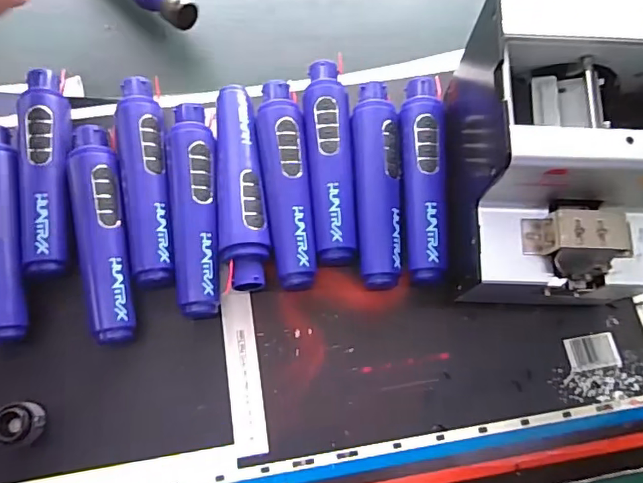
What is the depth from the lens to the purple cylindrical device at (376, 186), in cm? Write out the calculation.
Opposite edges: (373, 82), (384, 288)
Physical size parallel to the image plane ≈ 17.0 cm
Size in the image = √((384 - 373)² + (288 - 82)²) = 206 px
Focal length ≈ 510 px
Distance from the camera = focal length · physical size / size in the image = 510 · 17.0 / 206 = 42.1 cm
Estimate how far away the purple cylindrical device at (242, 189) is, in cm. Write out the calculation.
Opposite edges: (240, 86), (245, 291)
Physical size parallel to the image plane ≈ 16.8 cm
Size in the image = √((245 - 240)² + (291 - 86)²) = 205 px
Distance from the camera = focal length · physical size / size in the image = 510 · 16.8 / 205 = 41.8 cm
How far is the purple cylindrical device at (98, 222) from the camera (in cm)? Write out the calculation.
Opposite edges: (86, 125), (113, 343)
Physical size parallel to the image plane ≈ 17.4 cm
Size in the image = √((113 - 86)² + (343 - 125)²) = 220 px
Distance from the camera = focal length · physical size / size in the image = 510 · 17.4 / 220 = 40.3 cm
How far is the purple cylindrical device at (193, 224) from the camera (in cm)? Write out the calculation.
Opposite edges: (189, 103), (196, 319)
Physical size parallel to the image plane ≈ 17.4 cm
Size in the image = √((196 - 189)² + (319 - 103)²) = 216 px
Distance from the camera = focal length · physical size / size in the image = 510 · 17.4 / 216 = 41.1 cm
